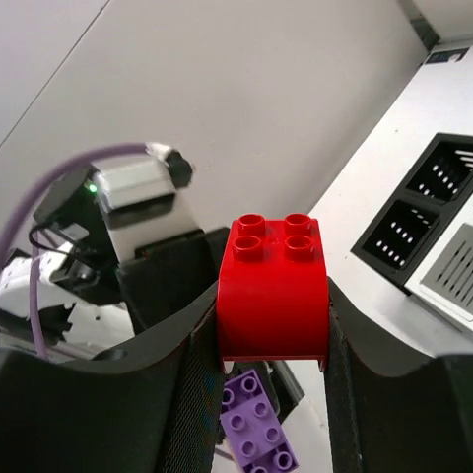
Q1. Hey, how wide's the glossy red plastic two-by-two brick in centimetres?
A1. 3.1

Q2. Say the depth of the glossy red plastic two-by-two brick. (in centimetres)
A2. 11.0

